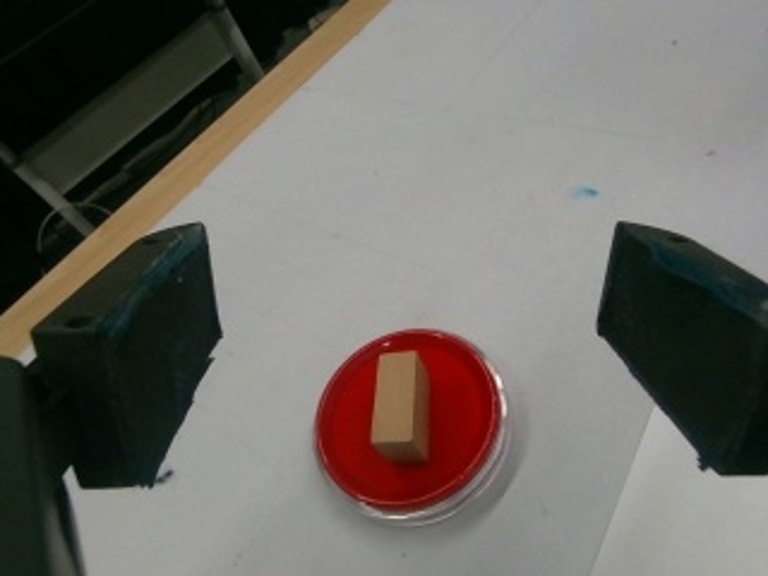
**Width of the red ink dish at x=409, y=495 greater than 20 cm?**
no

